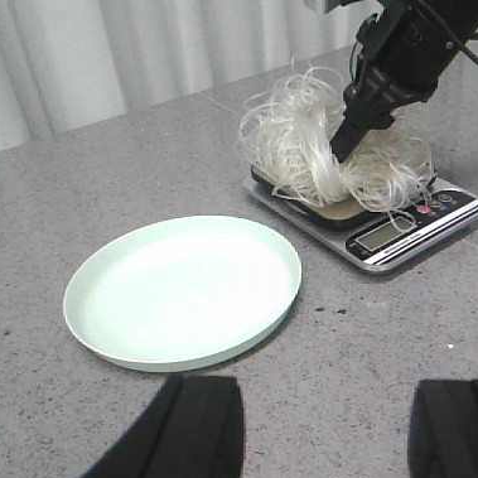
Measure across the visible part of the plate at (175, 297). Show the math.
Physical span ≈ 17.9 cm
Opposite edges: (67, 323), (300, 265)
Span in the image = √((300 − 67)² + (323 − 265)²) = 240 px
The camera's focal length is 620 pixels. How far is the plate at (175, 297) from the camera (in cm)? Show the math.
Distance from the camera = focal length × physical span / span in the image = 620 × 17.9 / 240 = 46.2 cm
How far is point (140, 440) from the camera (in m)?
0.091
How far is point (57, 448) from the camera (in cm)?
39.0
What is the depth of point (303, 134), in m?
0.529
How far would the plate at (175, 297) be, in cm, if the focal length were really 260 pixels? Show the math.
Distance from the camera = focal length × physical span / span in the image = 260 × 17.9 / 240 = 19.4 cm
